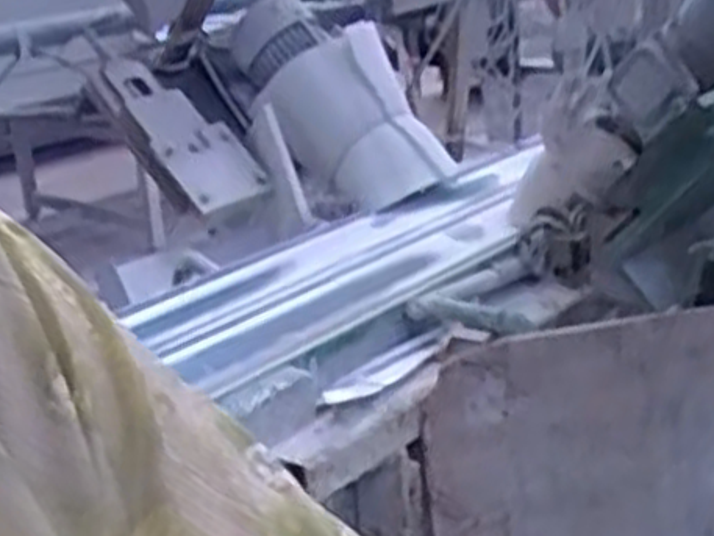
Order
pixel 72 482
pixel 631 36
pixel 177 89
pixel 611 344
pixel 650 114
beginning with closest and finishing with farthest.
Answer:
pixel 72 482
pixel 611 344
pixel 650 114
pixel 177 89
pixel 631 36

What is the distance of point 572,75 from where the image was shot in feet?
7.838

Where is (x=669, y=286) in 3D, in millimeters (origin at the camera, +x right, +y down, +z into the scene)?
(373, 22, 1344)

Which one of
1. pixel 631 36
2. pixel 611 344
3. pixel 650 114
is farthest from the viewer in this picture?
pixel 631 36

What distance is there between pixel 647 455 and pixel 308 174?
79.2 cm

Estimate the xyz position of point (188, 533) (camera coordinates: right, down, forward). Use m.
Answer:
(-0.033, 0.052, 0.216)

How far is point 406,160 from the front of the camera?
6.101 feet

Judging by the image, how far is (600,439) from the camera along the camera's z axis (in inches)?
52.82

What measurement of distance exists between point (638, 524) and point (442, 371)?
0.318 m

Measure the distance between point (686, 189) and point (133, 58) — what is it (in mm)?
1019

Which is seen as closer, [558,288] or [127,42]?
[558,288]

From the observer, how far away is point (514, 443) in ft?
4.304

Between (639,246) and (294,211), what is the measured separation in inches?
25.51

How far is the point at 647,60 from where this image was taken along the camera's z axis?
4.729ft

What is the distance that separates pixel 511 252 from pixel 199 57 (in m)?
0.671

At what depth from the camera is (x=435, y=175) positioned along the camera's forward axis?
1844 millimetres

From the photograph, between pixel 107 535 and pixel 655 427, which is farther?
pixel 655 427

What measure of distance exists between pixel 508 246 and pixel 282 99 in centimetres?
52.2

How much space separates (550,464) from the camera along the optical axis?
1.372 metres

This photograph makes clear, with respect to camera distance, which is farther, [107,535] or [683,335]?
[683,335]

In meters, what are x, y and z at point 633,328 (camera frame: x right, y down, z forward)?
(0.319, 0.070, 1.296)

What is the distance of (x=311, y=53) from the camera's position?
188.7 cm

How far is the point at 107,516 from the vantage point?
0.204m
